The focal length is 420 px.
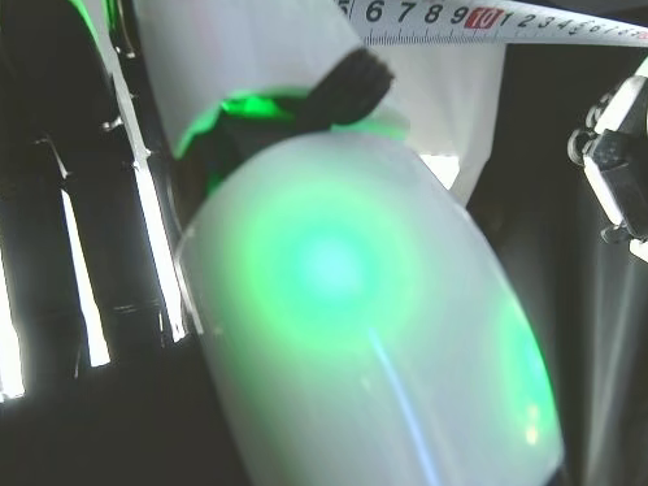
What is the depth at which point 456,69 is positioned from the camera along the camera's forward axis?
1.758 feet

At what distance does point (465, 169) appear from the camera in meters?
0.60

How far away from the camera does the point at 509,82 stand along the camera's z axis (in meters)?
0.62

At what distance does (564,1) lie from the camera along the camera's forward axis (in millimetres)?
575

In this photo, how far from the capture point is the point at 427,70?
50.3cm

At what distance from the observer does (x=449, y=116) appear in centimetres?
54.9

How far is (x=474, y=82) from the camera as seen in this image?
0.56 metres
